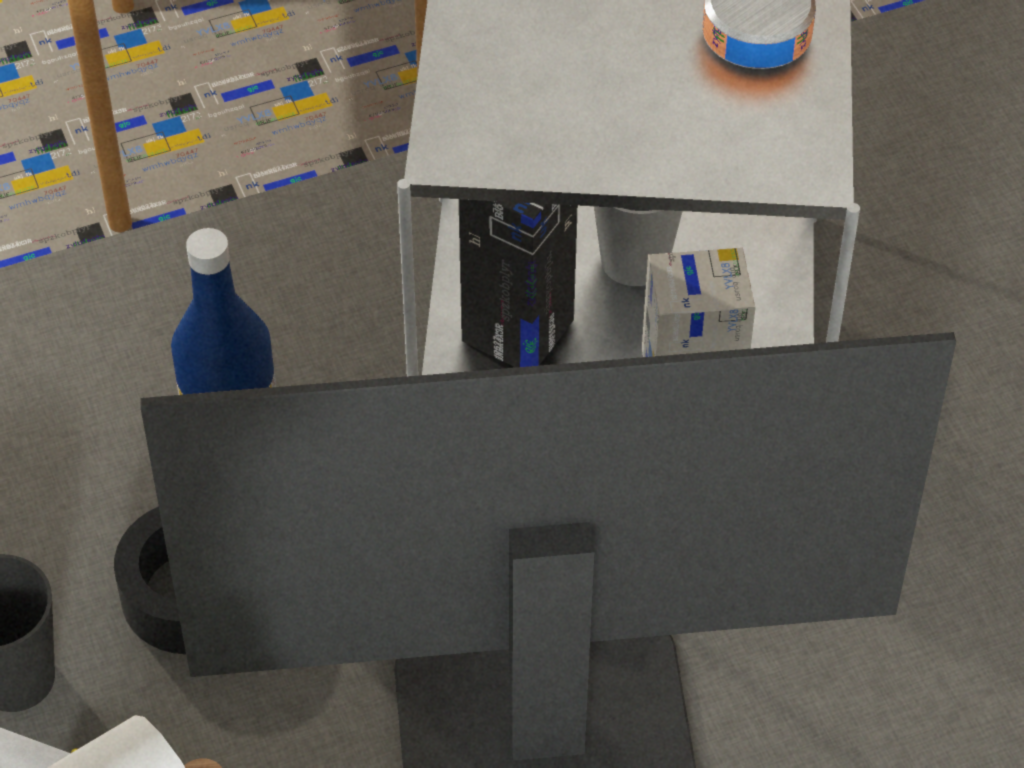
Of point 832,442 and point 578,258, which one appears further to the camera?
point 578,258

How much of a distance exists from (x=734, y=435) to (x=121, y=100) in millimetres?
1710

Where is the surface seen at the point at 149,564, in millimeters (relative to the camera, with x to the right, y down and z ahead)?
(-288, 143, 2020)

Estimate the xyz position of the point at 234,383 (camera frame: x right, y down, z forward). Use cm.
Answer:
(-21.0, 0.0, 192.4)

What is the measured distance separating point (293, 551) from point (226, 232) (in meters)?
0.605

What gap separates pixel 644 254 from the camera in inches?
85.17

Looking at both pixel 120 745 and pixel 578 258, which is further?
pixel 578 258

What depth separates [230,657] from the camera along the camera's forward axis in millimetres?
1814

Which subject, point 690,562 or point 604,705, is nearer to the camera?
point 690,562

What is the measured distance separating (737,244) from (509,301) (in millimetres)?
256

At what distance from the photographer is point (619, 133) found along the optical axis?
6.236 feet

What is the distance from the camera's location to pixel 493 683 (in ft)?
6.434

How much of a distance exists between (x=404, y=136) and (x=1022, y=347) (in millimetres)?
1173

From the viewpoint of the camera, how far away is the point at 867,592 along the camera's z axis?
6.021 feet

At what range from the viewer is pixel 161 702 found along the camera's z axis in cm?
196.2

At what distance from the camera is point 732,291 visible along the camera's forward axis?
6.687ft

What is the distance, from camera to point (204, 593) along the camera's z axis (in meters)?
1.747

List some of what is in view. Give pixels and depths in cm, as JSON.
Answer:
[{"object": "box", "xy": [697, 303], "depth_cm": 203.0}]
